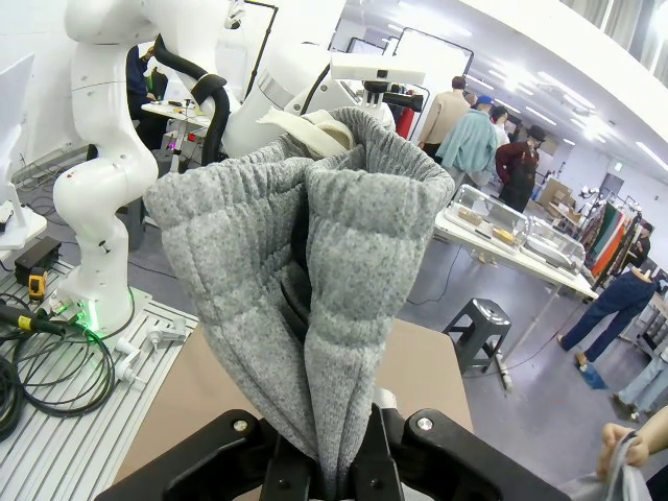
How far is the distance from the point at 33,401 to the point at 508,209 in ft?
6.806

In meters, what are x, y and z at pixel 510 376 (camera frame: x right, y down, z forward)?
(1.249, 0.824, 2.376)

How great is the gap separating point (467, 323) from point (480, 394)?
22.05 inches

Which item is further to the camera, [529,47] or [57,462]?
[529,47]

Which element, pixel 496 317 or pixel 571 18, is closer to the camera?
pixel 496 317

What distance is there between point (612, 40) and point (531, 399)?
3.479 m

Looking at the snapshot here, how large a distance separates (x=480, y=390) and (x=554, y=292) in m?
0.773

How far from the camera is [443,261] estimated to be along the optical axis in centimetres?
370.9

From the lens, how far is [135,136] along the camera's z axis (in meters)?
0.663

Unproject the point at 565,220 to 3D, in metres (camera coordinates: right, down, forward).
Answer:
(3.439, -0.574, 4.867)

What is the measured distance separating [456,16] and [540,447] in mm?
4559

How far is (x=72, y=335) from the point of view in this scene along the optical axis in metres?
0.667

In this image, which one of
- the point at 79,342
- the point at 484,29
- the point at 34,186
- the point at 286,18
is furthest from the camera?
the point at 484,29

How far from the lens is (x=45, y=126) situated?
239.1 centimetres

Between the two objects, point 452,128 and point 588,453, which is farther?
point 452,128

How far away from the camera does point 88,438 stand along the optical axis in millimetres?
525

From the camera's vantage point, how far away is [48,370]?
595 millimetres

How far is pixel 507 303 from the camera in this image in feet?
11.163

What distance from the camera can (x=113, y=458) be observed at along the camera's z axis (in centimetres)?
51.9

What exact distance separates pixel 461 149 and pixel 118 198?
351.3 cm

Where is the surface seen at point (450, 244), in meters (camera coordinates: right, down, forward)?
(1.346, -0.169, 4.220)

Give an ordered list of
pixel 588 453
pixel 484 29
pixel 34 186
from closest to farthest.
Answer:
1. pixel 588 453
2. pixel 34 186
3. pixel 484 29

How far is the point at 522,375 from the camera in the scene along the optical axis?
242.5 cm
